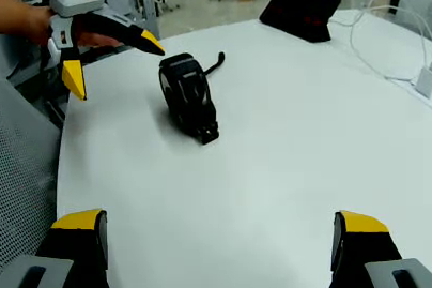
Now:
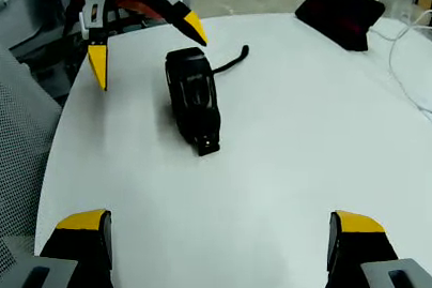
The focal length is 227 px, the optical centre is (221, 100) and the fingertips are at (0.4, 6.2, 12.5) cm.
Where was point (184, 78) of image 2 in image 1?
[181, 76]
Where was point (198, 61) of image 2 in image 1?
[189, 63]
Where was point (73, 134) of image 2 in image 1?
[78, 151]
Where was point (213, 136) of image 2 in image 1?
[212, 126]
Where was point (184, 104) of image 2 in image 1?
[184, 100]
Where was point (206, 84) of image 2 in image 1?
[201, 80]
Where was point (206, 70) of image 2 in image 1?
[198, 68]
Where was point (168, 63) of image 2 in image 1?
[162, 69]
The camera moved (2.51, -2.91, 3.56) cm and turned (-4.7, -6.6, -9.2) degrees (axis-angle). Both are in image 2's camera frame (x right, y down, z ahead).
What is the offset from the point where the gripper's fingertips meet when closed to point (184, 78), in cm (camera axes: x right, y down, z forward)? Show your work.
Same point in image 1: (181, 76)
Lens distortion: small
With the camera's turn undone = (181, 76) rotated by (4.7, 6.6, 9.2) degrees = (213, 53)
Parallax in x = 213 - 184 = 29 px
Pixels from centre = 213 - 221 = -8 px
Depth = (focal length * move right - pixels from centre * move ahead) / parallax = (227 * 2.51 - (-8) * 3.56) / 29 = (569.77 - (-28.48)) / 29 = 598.25 / 29 = 20.6 cm
Right of the camera = (x - centre x) * depth / focal length = (184 - 221) * 20.6 / 227 = -3.4 cm
Down from the camera = (y - centre y) * depth / focal length = (78 - 100) * 20.6 / 227 = -2.0 cm
From the fingertips = (right, down, depth) - fingertips = (-3.4, -2.0, 20.6) - (0.4, 6.2, 12.5) = (-3.8, -8.2, 8.1) cm
Would closing now pinch that exact spot? no
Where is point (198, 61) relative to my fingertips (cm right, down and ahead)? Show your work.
Same point in image 1: (189, 63)
Lens distortion: small
With the camera's turn undone = (189, 63) rotated by (4.7, 6.6, 9.2) degrees = (223, 41)
Parallax in x = 223 - 198 = 25 px
Pixels from centre = 223 - 221 = 2 px
Depth = (focal length * move right - pixels from centre * move ahead) / parallax = (227 * 2.51 - 2 * 3.56) / 25 = (569.77 - 7.12) / 25 = 562.65 / 25 = 22.5 cm
Right of the camera = (x - centre x) * depth / focal length = (198 - 221) * 22.5 / 227 = -2.3 cm
Down from the camera = (y - centre y) * depth / focal length = (61 - 100) * 22.5 / 227 = -3.9 cm
From the fingertips = (right, down, depth) - fingertips = (-2.3, -3.9, 22.5) - (0.4, 6.2, 12.5) = (-2.7, -10.1, 10.0) cm
Would closing now pinch that exact spot? no
